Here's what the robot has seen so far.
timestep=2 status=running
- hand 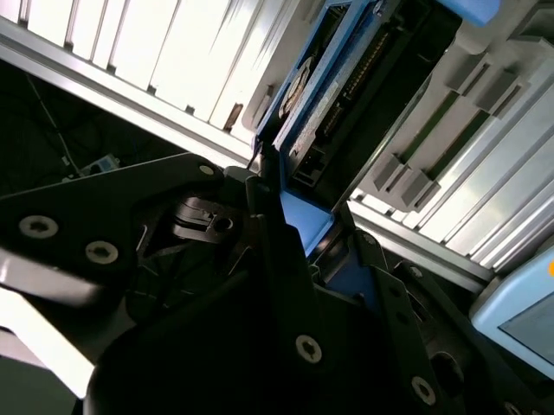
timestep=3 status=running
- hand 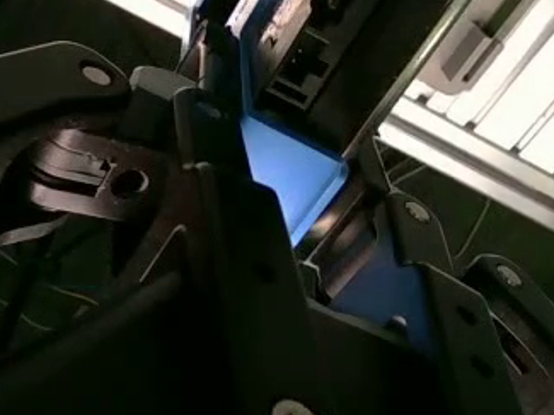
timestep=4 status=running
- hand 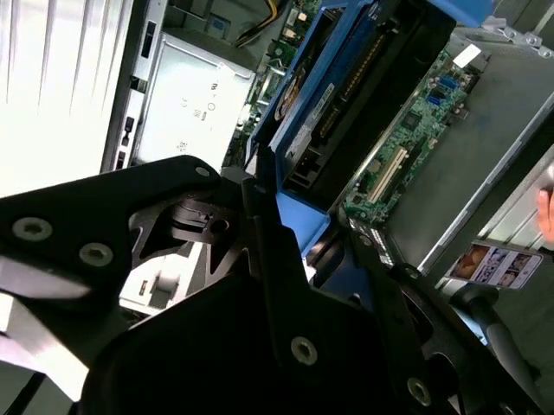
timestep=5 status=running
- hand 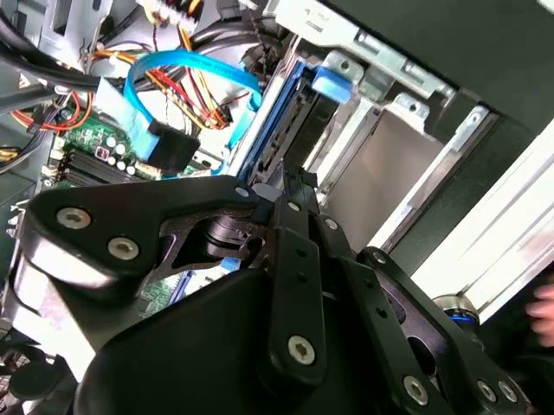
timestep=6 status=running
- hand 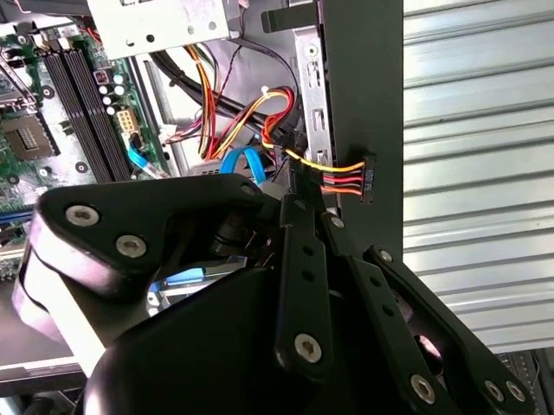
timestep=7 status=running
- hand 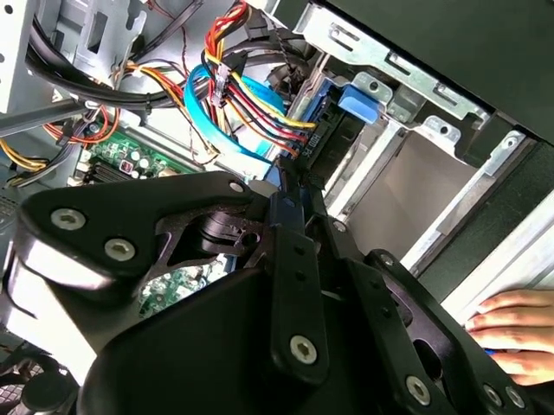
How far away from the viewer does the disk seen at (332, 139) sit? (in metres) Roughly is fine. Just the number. 0.16
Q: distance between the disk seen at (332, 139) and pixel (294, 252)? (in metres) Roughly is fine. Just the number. 0.08
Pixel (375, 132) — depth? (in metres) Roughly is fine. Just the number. 0.16
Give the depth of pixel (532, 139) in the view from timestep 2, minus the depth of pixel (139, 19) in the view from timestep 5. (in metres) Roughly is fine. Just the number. 0.07
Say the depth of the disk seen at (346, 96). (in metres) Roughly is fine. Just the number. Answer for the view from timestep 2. 0.12
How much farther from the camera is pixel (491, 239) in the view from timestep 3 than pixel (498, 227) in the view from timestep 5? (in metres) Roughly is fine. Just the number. 1.25
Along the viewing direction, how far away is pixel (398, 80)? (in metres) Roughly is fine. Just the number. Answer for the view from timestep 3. 0.13
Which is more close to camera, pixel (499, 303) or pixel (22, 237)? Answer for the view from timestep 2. pixel (22, 237)
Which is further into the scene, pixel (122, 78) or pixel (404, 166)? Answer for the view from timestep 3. pixel (404, 166)
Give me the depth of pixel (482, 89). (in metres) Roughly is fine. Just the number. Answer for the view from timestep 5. 0.13
